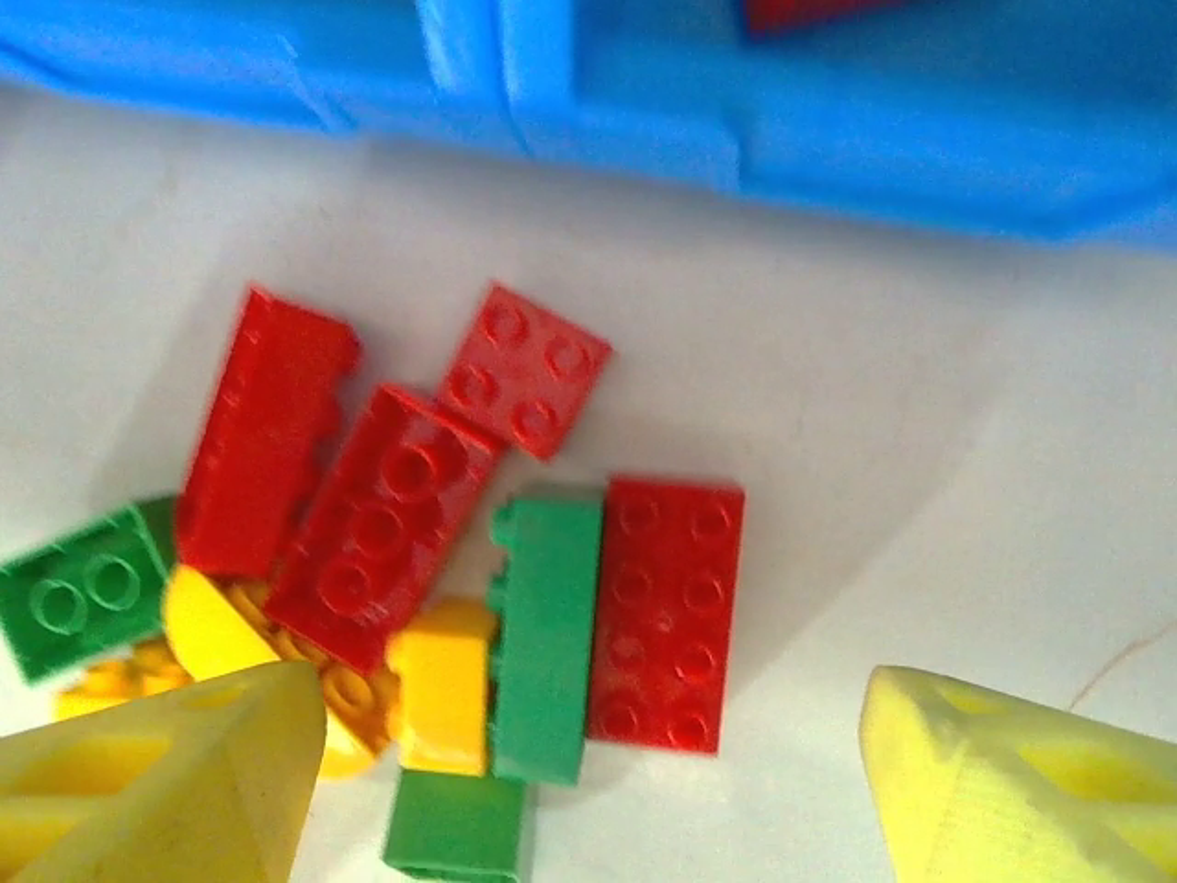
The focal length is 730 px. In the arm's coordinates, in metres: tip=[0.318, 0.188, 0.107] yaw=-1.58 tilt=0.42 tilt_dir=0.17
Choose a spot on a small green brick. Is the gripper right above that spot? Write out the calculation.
Small green brick: pixel (462, 828)
Where the gripper would land: (618, 575)
Gap right in the picture ≈ -0.035 m
Gap up in the picture ≈ -0.060 m
Picture right, in the arm's axes = (cos(yaw), sin(yaw)) = (cos(-1.58), sin(-1.58)) = (-0.009, -1.000)
Picture up, in the arm's axes = (-sin(yaw), cos(yaw)) = (1.000, -0.009)
Move = gap right × picture right + gap up × picture up = -0.035 × (-0.009, -1.000) + (-0.060) × (1.000, -0.009) = (-0.060, 0.036) m
Goal = tip + move = (0.318, 0.188) + (-0.060, 0.036) = (0.258, 0.224) m
Length of the move = √((-0.060)² + 0.036²) = 0.070 m
Lined up (within 0.02 m)? 0.070 ≥ 0.02, so no
